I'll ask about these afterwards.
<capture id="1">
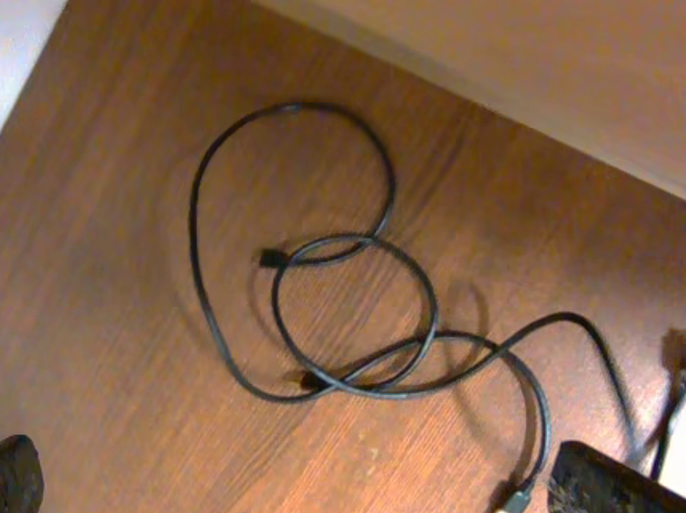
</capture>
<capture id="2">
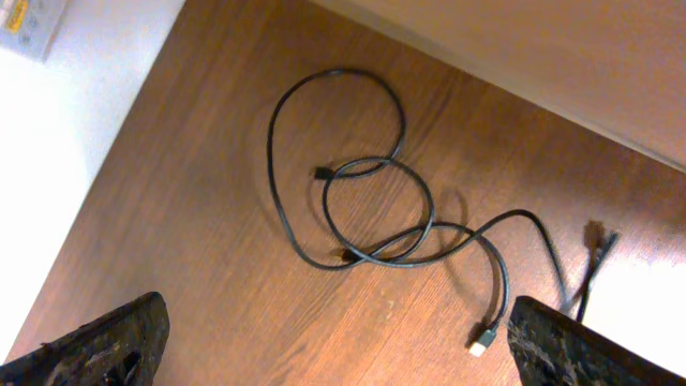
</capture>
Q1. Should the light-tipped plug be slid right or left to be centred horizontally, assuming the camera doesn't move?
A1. left

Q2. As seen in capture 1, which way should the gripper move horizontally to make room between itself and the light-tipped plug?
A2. left

